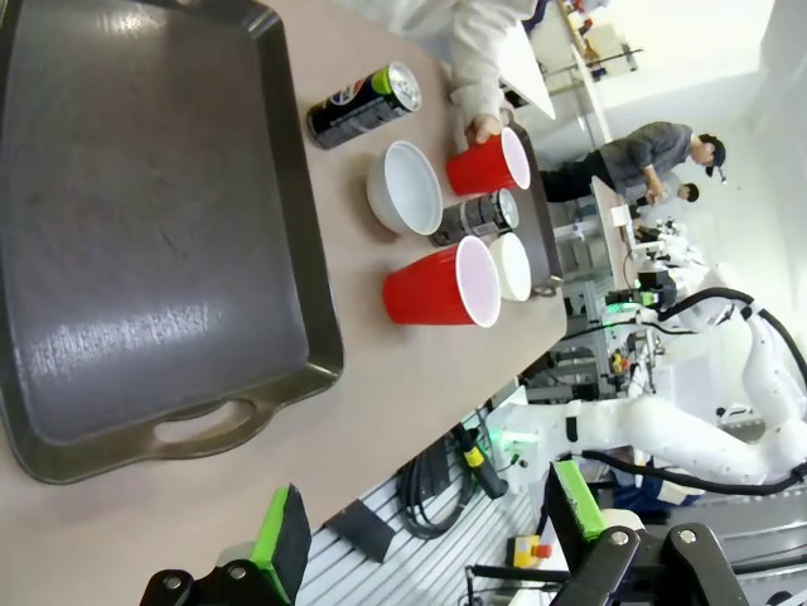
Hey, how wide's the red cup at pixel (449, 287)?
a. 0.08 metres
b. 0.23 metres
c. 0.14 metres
a. 0.08 metres
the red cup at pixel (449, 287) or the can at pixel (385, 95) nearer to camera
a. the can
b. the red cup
a. the can
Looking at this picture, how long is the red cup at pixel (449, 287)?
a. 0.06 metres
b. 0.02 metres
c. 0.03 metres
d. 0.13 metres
d. 0.13 metres
